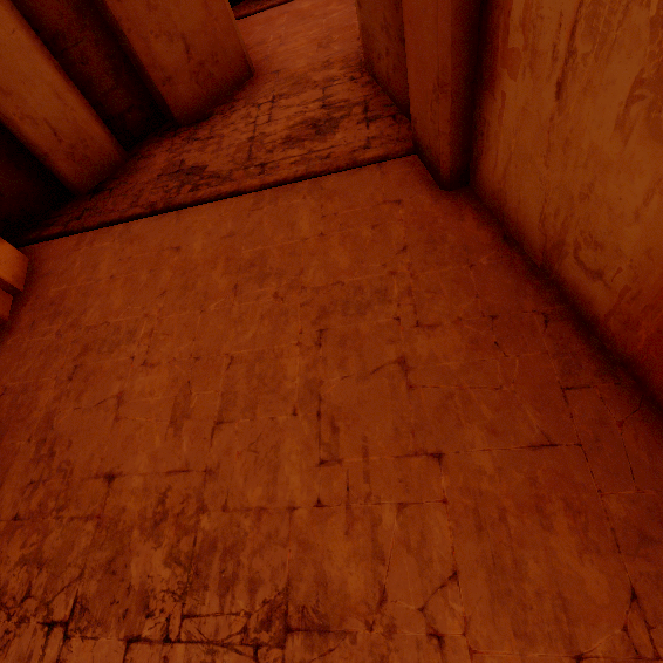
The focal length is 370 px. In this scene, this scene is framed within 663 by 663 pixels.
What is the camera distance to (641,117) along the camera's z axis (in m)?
1.97

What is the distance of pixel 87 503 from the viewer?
3.35 meters

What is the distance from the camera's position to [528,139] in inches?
115

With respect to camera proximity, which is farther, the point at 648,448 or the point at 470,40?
the point at 470,40

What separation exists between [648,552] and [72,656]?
157 inches

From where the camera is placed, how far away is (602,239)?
255 cm

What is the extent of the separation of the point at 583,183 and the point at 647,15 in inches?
36.8

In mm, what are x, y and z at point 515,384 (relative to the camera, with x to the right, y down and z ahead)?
(1454, 421, 2957)

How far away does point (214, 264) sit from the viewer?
4.64 metres

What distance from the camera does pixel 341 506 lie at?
281 centimetres

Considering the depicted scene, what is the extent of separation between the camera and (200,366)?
12.6ft

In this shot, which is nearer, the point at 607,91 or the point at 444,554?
the point at 607,91

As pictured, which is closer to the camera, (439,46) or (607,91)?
(607,91)

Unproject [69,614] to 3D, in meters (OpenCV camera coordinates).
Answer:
(-2.03, 2.20, 2.89)

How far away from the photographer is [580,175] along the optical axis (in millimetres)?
2536

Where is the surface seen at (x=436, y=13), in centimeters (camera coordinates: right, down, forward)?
(83, -253, 300)

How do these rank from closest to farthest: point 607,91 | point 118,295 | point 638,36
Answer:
point 638,36
point 607,91
point 118,295

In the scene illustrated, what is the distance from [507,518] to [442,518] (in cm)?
42

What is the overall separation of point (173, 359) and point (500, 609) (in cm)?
350

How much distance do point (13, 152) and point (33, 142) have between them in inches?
18.7

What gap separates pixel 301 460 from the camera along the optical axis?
3067 millimetres

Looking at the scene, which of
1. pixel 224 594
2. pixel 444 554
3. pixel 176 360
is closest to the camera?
pixel 444 554

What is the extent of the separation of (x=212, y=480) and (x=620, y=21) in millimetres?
3950
